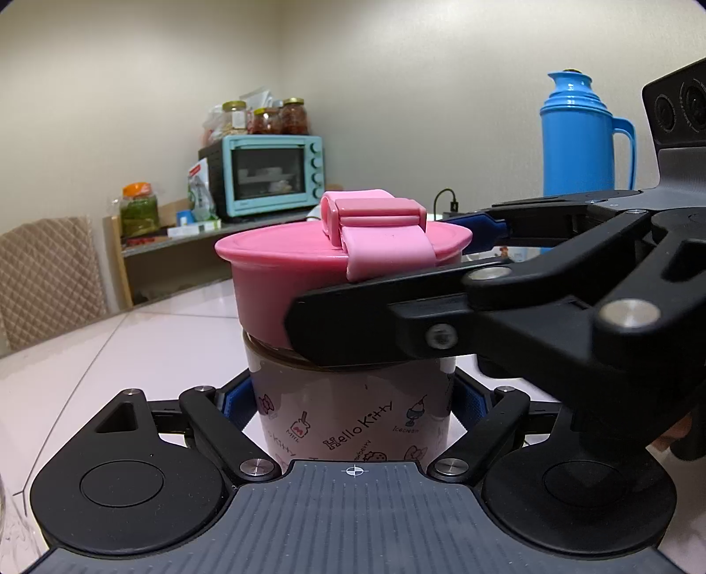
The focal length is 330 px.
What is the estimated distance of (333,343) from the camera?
0.266 feet

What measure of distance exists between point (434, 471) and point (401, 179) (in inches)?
44.42

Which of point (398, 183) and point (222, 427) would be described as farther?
point (398, 183)

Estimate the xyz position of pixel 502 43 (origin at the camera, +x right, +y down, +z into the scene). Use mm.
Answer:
(444, -747, 713)

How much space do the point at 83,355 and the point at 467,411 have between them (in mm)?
428

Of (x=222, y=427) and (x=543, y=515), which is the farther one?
(x=222, y=427)

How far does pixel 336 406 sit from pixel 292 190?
124.5cm

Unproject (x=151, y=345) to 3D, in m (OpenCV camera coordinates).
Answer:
(-0.241, 0.064, 0.336)

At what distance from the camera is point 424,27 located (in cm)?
84.7

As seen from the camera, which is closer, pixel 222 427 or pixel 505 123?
pixel 222 427

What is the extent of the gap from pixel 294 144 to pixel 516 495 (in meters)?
1.290

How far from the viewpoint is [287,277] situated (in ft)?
0.258

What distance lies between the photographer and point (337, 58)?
110.2cm

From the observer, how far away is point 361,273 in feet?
0.256

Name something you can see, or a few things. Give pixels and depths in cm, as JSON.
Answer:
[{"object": "tall blue plastic thermos jug", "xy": [583, 137], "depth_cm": 34.3}]

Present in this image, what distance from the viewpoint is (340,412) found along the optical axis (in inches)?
3.44

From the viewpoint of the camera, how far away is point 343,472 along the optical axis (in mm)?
61

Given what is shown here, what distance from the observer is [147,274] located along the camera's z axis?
1.040 meters
